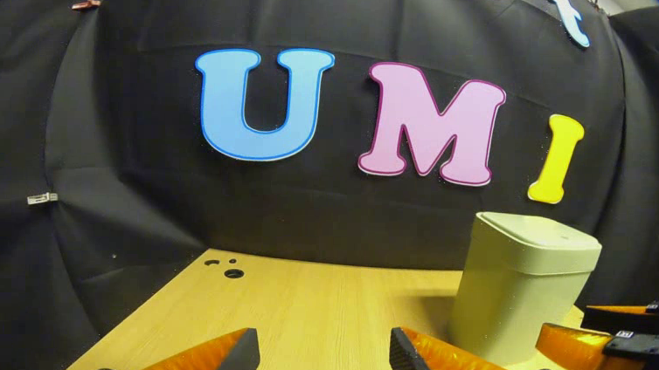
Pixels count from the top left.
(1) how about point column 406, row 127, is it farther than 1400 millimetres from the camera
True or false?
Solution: False.
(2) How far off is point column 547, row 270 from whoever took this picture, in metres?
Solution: Approximately 0.262 metres.
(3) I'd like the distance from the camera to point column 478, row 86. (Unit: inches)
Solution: Approximately 23.0 inches.
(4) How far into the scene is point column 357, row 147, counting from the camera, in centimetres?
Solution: Approximately 65.4 centimetres.
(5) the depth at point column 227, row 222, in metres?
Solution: Approximately 0.733 metres.
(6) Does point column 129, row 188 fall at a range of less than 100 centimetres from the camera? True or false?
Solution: True.
